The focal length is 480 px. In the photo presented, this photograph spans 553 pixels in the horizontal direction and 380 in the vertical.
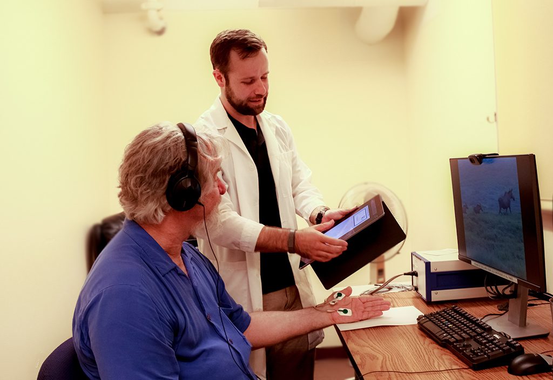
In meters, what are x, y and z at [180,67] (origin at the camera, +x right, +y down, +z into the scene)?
(-0.69, -0.88, 3.47)

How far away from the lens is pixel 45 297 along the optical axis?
7.66 ft

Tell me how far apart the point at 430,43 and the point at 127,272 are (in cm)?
262

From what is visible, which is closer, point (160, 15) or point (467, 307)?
point (467, 307)

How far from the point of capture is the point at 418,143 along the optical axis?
3.33m

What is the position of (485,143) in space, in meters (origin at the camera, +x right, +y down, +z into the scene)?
(1.02, -0.23, 2.36)

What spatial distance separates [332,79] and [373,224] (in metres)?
2.22

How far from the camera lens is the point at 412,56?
3352mm

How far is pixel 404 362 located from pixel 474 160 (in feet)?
2.05

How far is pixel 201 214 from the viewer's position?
1267mm

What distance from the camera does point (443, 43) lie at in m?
2.83

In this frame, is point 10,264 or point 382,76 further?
point 382,76

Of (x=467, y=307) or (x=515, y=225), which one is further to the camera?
(x=467, y=307)

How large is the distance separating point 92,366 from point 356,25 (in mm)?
3042

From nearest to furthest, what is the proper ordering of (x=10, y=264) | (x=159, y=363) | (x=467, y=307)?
1. (x=159, y=363)
2. (x=467, y=307)
3. (x=10, y=264)

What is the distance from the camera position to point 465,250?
62.2 inches

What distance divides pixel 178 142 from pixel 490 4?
5.80ft

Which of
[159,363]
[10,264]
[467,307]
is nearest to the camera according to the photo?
[159,363]

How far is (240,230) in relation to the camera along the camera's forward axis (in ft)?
5.49

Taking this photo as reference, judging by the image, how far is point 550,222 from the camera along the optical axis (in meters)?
1.71

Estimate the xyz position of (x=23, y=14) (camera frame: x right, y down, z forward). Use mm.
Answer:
(-1184, -820, 2262)

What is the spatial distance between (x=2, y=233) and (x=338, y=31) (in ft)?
8.44

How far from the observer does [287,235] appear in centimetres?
164
